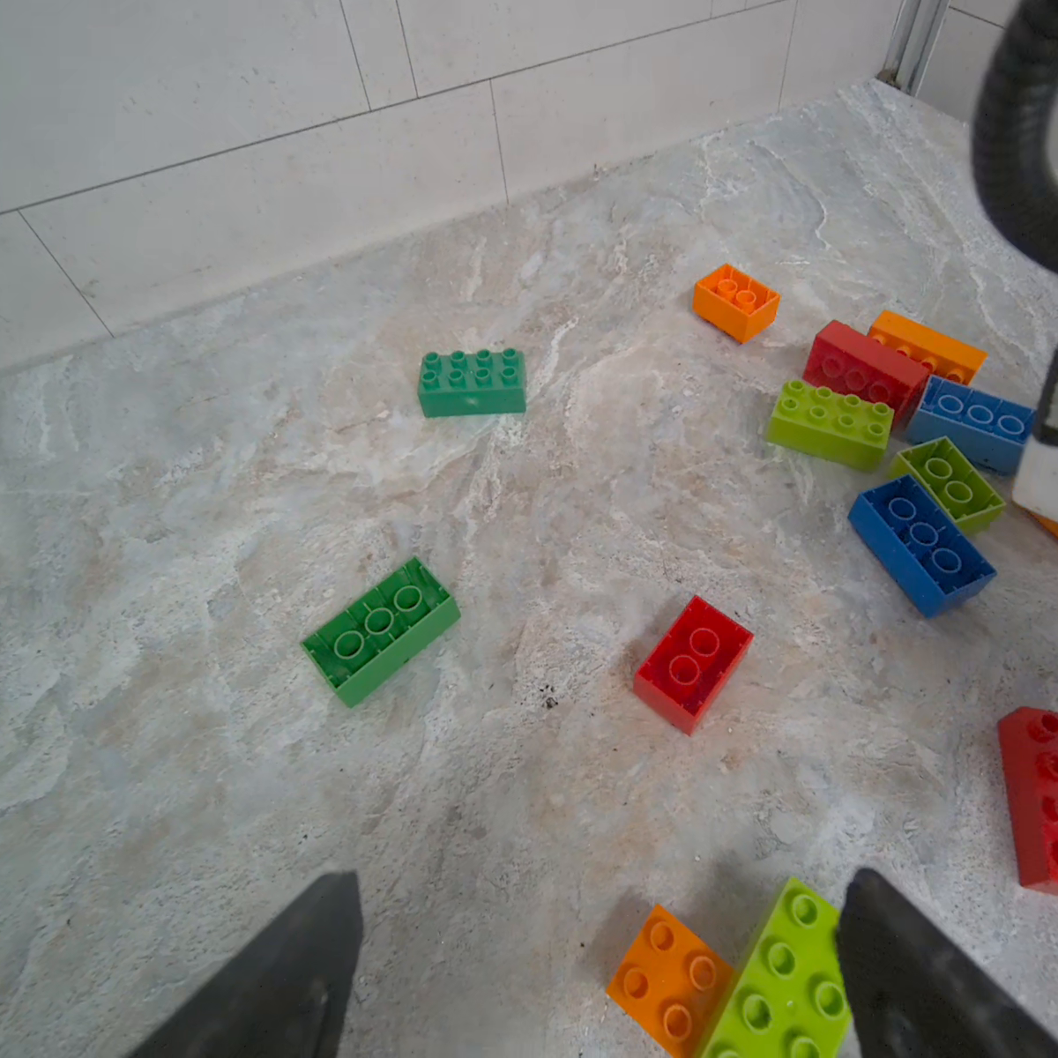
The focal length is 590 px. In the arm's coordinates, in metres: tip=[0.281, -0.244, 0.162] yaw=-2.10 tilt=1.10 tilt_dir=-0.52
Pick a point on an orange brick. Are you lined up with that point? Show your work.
Orange brick: at (664, 977)
Going straight down, the gripper lands at: (609, 959)
Offset right in the image: about 0.018 m
Offset up in the image: about -0.006 m
Image right, in the arm's axes = (cos(yaw), sin(yaw)) = (cos(-2.10), sin(-2.10)) = (-0.505, -0.863)
Image up, in the arm's axes = (-sin(yaw), cos(yaw)) = (0.863, -0.505)
Move = offset right * image right + offset up * image up = 0.018 * (-0.505, -0.863) + (-0.006) * (0.863, -0.505) = (-0.014, -0.013) m
Goal = tip + move = (0.281, -0.244) + (-0.014, -0.013) = (0.267, -0.257) m
Length of the move = sqrt((-0.014)^2 + (-0.013)^2) = 0.019 m
Lined up (within 0.02 m)? 0.019 < 0.02, so yes
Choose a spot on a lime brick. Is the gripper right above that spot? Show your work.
Lime brick: at (778, 979)
Going straight down, the gripper lands at: (609, 959)
Offset right in the image: about 0.053 m
Offset up in the image: about -0.007 m
Image right, in the arm's axes = (cos(yaw), sin(yaw)) = (cos(-2.10), sin(-2.10)) = (-0.505, -0.863)
Image up, in the arm's axes = (-sin(yaw), cos(yaw)) = (0.863, -0.505)
Move = offset right * image right + offset up * image up = 0.053 * (-0.505, -0.863) + (-0.007) * (0.863, -0.505) = (-0.033, -0.042) m
Goal = tip + move = (0.281, -0.244) + (-0.033, -0.042) = (0.248, -0.286) m
Length of the move = sqrt((-0.033)^2 + (-0.042)^2) = 0.053 m
Lined up (within 0.02 m)? 0.053 >= 0.02, so no
